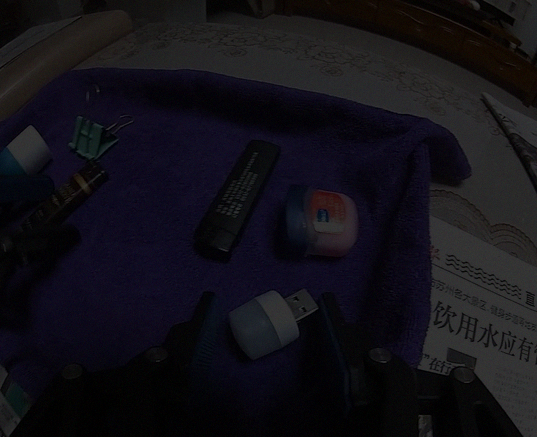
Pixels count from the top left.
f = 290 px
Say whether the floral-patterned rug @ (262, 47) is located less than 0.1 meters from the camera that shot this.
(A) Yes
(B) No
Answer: (B)
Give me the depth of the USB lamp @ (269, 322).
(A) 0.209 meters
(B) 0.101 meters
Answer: (B)
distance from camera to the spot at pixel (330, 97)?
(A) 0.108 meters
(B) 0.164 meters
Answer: (B)
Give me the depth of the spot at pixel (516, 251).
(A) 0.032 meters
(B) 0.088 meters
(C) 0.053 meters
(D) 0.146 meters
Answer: (D)
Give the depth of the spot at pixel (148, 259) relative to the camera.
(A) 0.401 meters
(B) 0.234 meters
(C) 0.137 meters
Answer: (C)
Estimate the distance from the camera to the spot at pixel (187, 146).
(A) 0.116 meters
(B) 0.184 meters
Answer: (B)
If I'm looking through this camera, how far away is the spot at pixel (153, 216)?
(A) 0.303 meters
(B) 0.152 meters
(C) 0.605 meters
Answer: (B)
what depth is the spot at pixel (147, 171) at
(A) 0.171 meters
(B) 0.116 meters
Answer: (A)
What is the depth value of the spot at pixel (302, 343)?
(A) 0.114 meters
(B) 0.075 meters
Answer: (A)
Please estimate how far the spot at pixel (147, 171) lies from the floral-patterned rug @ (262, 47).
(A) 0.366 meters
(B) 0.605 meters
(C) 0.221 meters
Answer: (C)
